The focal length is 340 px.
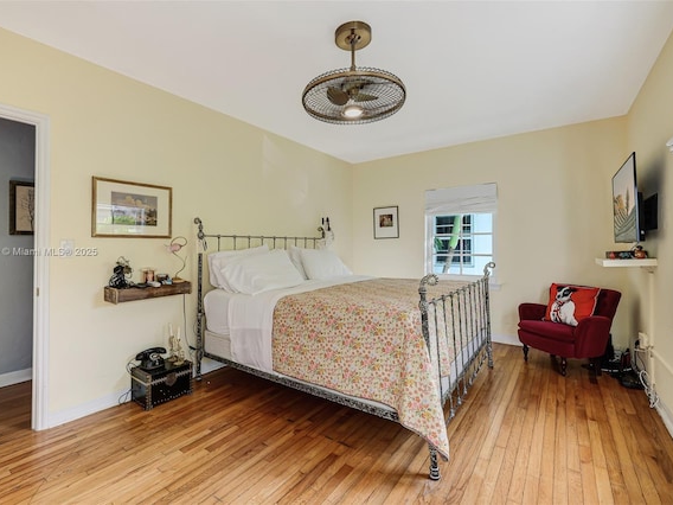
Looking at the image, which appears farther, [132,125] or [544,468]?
[132,125]

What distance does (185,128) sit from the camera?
10.2ft

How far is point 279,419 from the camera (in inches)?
95.9

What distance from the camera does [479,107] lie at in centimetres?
341

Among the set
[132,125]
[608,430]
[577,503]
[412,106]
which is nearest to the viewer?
[577,503]

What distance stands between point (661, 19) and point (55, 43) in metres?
3.94

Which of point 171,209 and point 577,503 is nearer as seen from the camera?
point 577,503

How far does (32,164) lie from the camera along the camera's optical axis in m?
3.06

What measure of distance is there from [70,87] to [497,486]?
3.71 meters

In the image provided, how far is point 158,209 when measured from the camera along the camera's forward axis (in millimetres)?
2872

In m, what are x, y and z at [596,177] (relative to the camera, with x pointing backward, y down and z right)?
(-3.83, -0.83, 2.87)

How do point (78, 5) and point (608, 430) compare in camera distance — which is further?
point (608, 430)

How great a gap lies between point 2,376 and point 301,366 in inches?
111

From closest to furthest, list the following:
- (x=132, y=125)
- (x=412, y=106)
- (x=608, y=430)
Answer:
(x=608, y=430) < (x=132, y=125) < (x=412, y=106)

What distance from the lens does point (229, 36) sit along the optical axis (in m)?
2.20

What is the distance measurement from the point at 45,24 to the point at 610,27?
359 centimetres

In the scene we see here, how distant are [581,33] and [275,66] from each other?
2099 mm

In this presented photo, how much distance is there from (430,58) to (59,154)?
109 inches

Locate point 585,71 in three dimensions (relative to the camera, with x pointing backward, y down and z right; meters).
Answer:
(-2.75, -1.44, 1.98)

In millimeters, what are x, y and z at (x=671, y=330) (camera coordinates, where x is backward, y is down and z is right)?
(-2373, 528, 2271)

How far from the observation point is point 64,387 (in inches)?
91.8

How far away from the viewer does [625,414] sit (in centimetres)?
252

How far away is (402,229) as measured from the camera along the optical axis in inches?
203
